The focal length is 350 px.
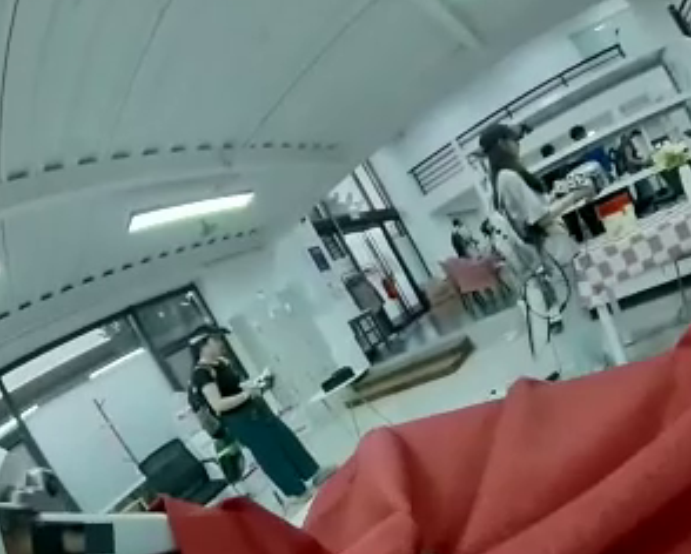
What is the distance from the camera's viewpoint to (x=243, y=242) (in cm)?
513.2

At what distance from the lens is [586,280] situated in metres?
1.53

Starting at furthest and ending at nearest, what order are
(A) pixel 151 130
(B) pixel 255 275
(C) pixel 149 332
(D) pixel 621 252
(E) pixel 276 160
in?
(B) pixel 255 275, (C) pixel 149 332, (E) pixel 276 160, (A) pixel 151 130, (D) pixel 621 252

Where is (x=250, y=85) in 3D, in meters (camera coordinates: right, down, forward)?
(-0.703, -1.398, 2.616)

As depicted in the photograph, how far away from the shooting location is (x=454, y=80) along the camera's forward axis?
11.260ft

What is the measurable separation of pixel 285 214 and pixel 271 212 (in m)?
0.19

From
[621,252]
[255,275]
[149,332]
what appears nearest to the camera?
[621,252]

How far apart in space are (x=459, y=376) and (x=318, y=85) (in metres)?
2.86

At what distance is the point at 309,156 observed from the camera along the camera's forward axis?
12.733 feet

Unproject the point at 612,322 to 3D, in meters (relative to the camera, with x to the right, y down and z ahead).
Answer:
(1.348, 0.160, 1.505)

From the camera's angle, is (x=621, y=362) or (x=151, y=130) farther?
(x=151, y=130)

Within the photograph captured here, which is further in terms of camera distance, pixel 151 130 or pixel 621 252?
pixel 151 130

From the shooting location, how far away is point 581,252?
5.110 feet

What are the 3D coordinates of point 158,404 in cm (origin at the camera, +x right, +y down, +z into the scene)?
(-219.7, 133.5, 378.4)

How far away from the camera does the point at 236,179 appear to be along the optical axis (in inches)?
146.28

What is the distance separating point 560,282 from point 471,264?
2.94 meters

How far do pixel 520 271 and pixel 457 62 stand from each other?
2.63m

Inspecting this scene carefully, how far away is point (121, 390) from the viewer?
3618 mm

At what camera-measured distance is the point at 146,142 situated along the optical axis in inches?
98.70

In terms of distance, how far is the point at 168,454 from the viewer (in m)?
2.89

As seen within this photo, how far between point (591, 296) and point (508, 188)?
67.9 cm

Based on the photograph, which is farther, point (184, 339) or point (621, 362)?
point (184, 339)

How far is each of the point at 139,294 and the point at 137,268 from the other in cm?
30.2
